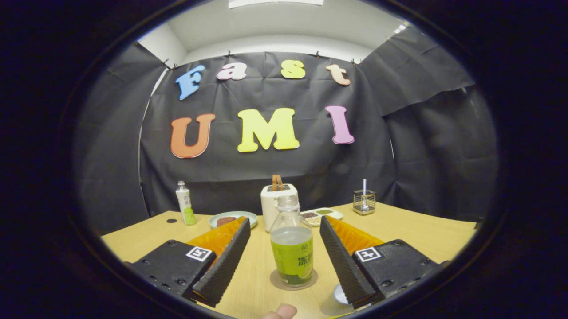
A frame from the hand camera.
Query: What's the straight distance from the bottle near (x=291, y=248) over to the black cloth wall near (x=266, y=168)? Report lengths in inches. Round it. Spell it out.
Result: Twenty-three inches
Query: What's the straight distance from the spot at (x=179, y=222) over to the pale green plate near (x=235, y=214)? Report lengths in inches. Round it. Spell it out.
Result: Twelve inches
Query: What's the straight distance from the spot at (x=273, y=63) over to the spot at (x=376, y=186)? Report lengths in inches. Round it. Spell it out.
Result: Fifty-one inches
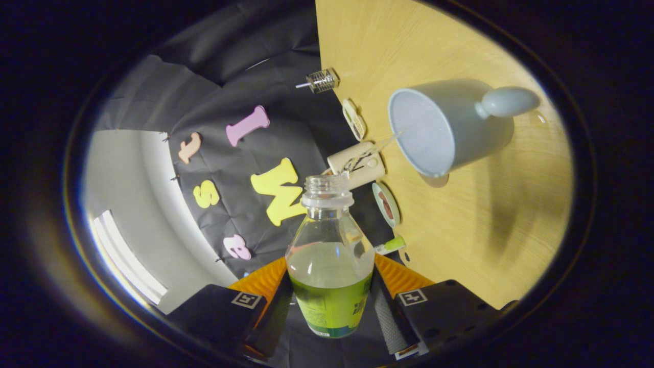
Query: What's the straight distance from the spot at (x=194, y=189) over to the spot at (x=234, y=210)? Report lengths in inches. Round it. Spell it out.
Result: Seventeen inches
Query: What's the straight distance from the spot at (x=322, y=283) over to the spot at (x=342, y=114)? Report lengths in inches. Round it. Spell it out.
Result: Thirty-one inches
Query: What's the straight distance from the spot at (x=206, y=233) over to the spot at (x=200, y=233)? Report lengths in inches. Round it. Spell it out.
Result: Four inches
